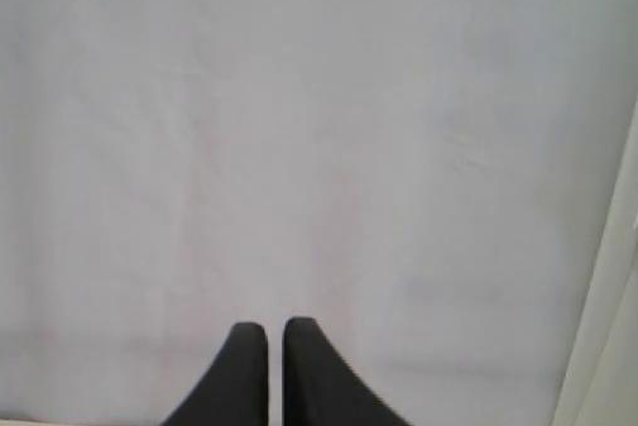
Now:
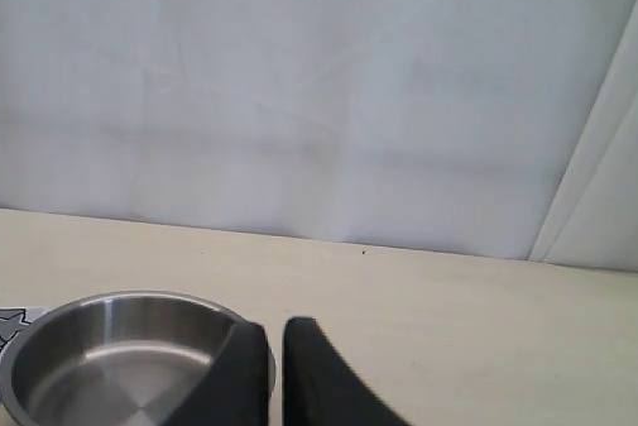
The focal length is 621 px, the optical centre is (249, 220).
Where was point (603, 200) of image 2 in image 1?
[605, 401]
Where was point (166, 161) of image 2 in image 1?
[186, 371]
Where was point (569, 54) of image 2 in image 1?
[550, 269]
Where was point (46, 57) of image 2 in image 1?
[80, 283]
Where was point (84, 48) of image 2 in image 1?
[114, 275]
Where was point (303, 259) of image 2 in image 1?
out of view
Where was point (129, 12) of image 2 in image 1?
[154, 243]
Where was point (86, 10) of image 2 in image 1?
[117, 243]
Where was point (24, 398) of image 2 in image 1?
out of view
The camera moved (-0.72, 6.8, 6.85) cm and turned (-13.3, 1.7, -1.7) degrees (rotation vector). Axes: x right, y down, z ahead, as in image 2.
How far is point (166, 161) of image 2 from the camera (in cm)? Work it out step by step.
In image 1: (186, 371)
Lens distortion: small
Without the rotation = (186, 371) rotated by (13.3, -1.7, 1.7) degrees = (167, 222)
Shift in y = 222 − 161 = 61 px
Pixels from centre = 222 − 220 = 2 px
Depth = (focal length × move down − pixels from centre × move ahead) ÷ shift = (621 × 6.8 − 2 × 6.85) ÷ 61 = (4222.8 − 13.7) ÷ 61 = 4209.1 ÷ 61 = 69.0 cm
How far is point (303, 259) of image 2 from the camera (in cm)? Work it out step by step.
In image 1: out of view, so can't triangulate
Depth ≈ 67.9 cm
